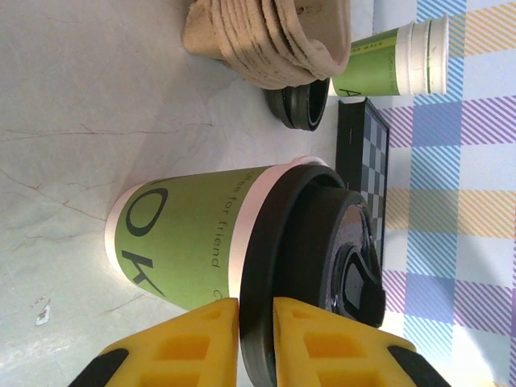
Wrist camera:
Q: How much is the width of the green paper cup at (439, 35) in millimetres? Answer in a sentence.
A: From the image, the width of the green paper cup at (439, 35) is estimated at 21 mm.
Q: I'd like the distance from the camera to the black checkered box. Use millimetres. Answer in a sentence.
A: The z-distance from the camera to the black checkered box is 466 mm.
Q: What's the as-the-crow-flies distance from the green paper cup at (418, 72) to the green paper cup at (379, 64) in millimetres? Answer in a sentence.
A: Between the green paper cup at (418, 72) and the green paper cup at (379, 64), the distance is 46 mm.
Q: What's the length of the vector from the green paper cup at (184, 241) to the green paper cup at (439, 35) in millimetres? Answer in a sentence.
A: The segment joining the green paper cup at (184, 241) and the green paper cup at (439, 35) has a length of 372 mm.
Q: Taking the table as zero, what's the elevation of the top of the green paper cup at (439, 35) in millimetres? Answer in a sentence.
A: Measured up from the table, the highest point of the green paper cup at (439, 35) is at 144 mm.
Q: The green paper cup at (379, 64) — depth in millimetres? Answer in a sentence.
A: The green paper cup at (379, 64) has a depth from the camera of 380 mm.
